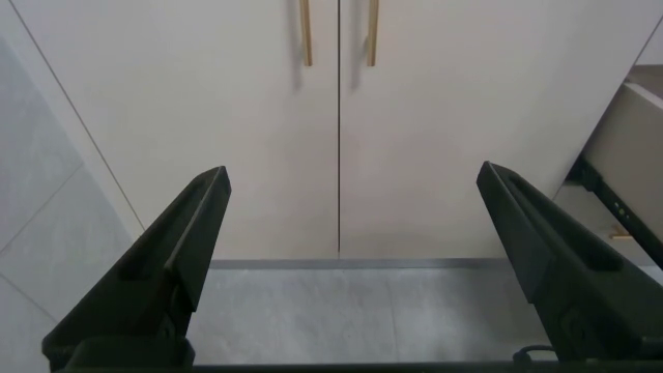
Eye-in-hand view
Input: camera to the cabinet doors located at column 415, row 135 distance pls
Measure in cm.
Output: 49.0 cm
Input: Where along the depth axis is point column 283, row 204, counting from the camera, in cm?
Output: 57.7 cm
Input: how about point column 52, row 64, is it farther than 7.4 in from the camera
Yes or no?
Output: Yes
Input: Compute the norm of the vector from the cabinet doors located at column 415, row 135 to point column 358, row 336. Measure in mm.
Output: 432 mm
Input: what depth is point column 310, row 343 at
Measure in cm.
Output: 68.0 cm
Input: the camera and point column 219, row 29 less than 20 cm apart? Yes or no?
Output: No
